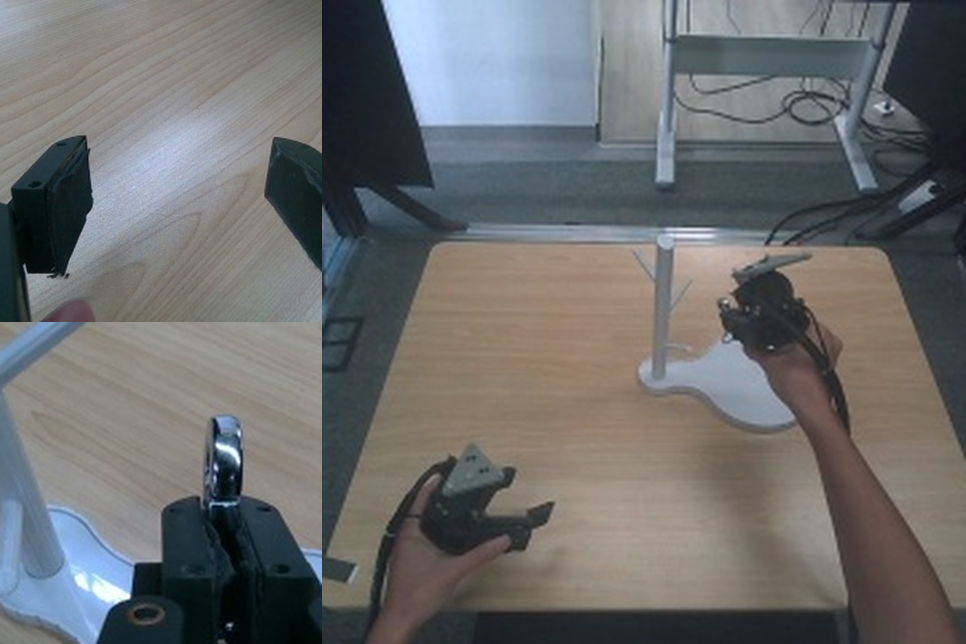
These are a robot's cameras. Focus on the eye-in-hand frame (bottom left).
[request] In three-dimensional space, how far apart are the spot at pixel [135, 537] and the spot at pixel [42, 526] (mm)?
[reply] It's about 70mm.
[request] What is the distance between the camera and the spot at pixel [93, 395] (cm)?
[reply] About 30.8cm from the camera.
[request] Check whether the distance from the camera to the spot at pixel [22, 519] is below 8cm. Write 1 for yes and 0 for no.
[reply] 0
